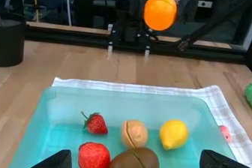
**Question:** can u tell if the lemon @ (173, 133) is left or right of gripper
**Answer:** right

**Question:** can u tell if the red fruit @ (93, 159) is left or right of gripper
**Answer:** left

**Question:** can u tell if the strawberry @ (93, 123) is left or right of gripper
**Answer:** left

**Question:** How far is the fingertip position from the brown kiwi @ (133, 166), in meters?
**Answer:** 0.188

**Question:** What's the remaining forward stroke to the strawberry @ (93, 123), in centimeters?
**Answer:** 26.7

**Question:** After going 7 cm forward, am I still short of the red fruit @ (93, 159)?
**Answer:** Yes.

